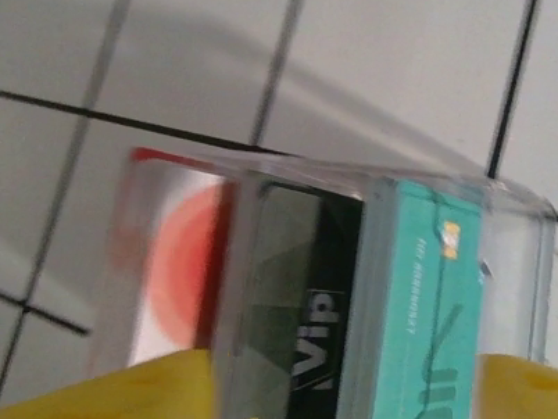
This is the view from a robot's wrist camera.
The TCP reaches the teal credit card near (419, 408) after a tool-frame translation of 22 mm right, 53 mm down and 41 mm forward.
